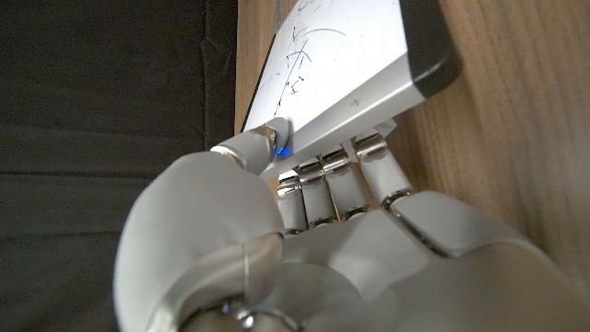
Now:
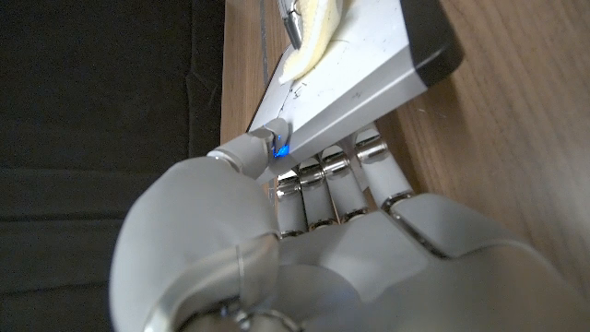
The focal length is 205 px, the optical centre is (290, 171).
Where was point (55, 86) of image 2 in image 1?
[79, 51]
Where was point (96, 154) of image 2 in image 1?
[119, 119]
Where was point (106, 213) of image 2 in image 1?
[131, 174]
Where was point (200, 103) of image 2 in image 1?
[215, 71]
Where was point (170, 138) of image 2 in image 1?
[186, 106]
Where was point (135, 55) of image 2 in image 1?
[151, 20]
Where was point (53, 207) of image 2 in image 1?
[86, 167]
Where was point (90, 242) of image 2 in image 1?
[119, 199]
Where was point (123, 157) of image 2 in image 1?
[143, 123]
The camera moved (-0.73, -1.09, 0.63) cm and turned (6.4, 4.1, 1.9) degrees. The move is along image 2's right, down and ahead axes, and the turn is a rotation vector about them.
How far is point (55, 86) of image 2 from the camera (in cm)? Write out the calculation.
Match in image 1: (79, 51)
Lens distortion: small, but non-square pixels can throw off triangulation
Depth by eye: about 42.8 cm
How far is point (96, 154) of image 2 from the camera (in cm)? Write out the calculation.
Match in image 1: (119, 119)
Lens distortion: small
Corrected for the turn = (119, 119) rotated by (-6.4, -4.1, -1.9) degrees = (95, 146)
Parallax in y = 146 - 154 = -8 px, too small to triangulate
Depth by eye: about 43.2 cm
